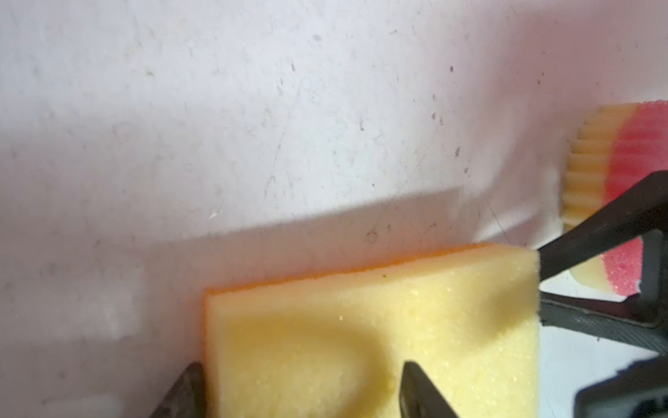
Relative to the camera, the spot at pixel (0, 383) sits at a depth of 2.9 inches.
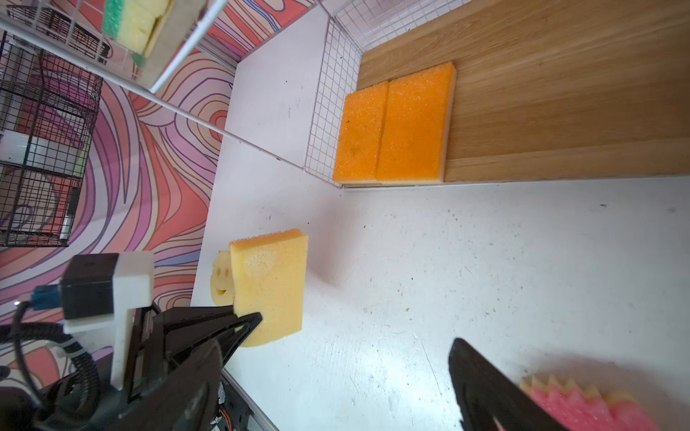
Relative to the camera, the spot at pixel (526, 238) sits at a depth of 8.1 inches.
